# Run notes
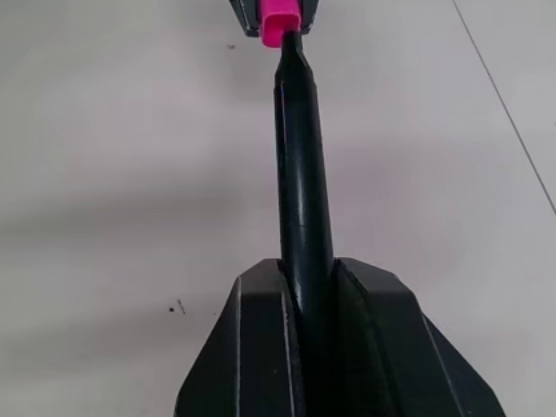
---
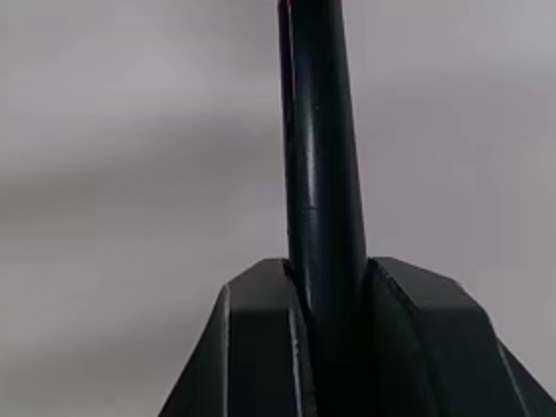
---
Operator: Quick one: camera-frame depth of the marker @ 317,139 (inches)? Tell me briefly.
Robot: The scene depth at the marker @ 317,139 is 3.8 inches.
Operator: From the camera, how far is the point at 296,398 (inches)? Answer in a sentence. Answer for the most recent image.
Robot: Judging by eye, the point at 296,398 is 2.6 inches from the camera.
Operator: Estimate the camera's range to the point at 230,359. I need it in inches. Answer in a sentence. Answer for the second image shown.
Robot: The estimated depth of the point at 230,359 from the camera is 2.7 inches.
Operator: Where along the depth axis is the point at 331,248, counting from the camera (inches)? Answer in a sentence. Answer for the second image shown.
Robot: The distance from the camera to the point at 331,248 is 3.6 inches.
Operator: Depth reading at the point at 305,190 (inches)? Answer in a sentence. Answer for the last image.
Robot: The camera's distance to the point at 305,190 comes out to 3.7 inches.
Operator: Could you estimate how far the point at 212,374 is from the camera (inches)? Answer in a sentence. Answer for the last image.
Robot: Looking through the camera, the point at 212,374 is about 2.7 inches away.
